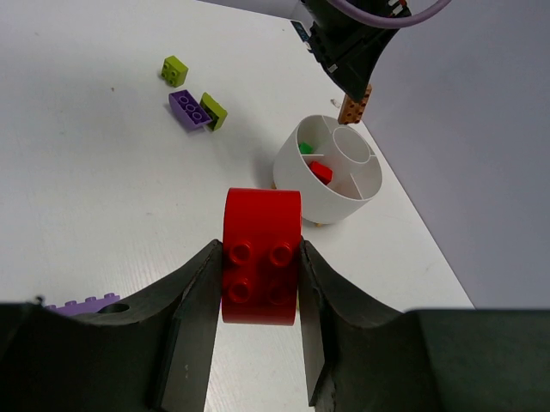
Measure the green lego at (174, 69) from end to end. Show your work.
True size ≈ 3.8 cm
Edge pixels: (165, 80), (181, 62)
Size in pixels = √((181 - 165)² + (80 - 62)²) = 24 px
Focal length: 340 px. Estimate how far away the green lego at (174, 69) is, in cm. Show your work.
Distance = focal length × true size / size in pixels = 340 × 3.8 / 24 = 53.8 cm
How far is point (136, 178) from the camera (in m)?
0.418
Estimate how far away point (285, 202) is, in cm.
14.3
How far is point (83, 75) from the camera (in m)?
0.458
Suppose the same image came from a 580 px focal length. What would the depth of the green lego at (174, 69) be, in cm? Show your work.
Distance = focal length × true size / size in pixels = 580 × 3.8 / 24 = 91.8 cm
